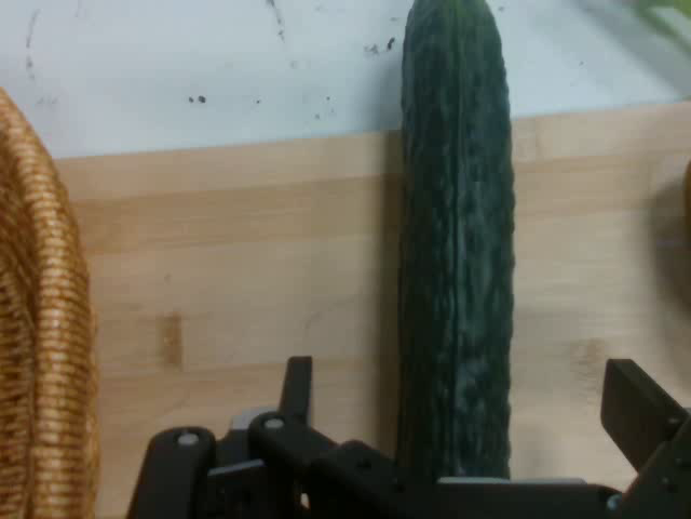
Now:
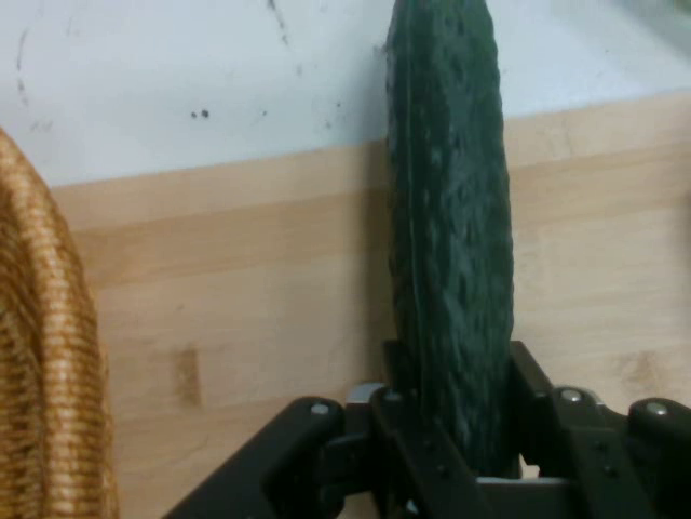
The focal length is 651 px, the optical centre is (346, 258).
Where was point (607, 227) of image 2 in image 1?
[567, 225]
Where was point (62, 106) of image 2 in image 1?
[68, 84]
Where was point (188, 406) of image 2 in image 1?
[170, 366]
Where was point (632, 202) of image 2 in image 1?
[592, 203]
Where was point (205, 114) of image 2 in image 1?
[202, 99]
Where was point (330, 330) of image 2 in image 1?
[307, 305]
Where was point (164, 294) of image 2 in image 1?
[154, 264]
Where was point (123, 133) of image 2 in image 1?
[124, 112]
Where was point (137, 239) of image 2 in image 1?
[131, 211]
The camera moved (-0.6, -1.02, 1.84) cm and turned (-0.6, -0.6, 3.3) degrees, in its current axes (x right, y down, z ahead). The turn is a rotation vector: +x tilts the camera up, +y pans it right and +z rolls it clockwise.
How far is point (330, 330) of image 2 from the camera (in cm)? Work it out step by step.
Same point in image 1: (307, 305)
Lens distortion: small
Corrected for the turn = (307, 305) rotated by (0.6, 0.6, -3.3) degrees = (316, 300)
Parallax in y = 300 - 330 = -30 px
Pixels from centre = 300 - 258 = 42 px
Depth = (focal length · move down - pixels from centre · move ahead) / parallax = (651 · (-1.02) - 42 · 1.84) / (-30) = (-664.02 - 77.28) / (-30) = -741.3 / (-30) = 24.7 cm
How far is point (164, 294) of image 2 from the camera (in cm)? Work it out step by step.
Same point in image 1: (154, 264)
Lens distortion: small
Corrected for the turn = (154, 264) rotated by (0.6, 0.6, -3.3) degrees = (162, 268)
Parallax in y = 268 - 294 = -26 px
Pixels from centre = 268 - 258 = 10 px
Depth = (focal length · move down - pixels from centre · move ahead) / parallax = (651 · (-1.02) - 10 · 1.84) / (-26) = (-664.02 - 18.4) / (-26) = -682.42 / (-26) = 26.2 cm
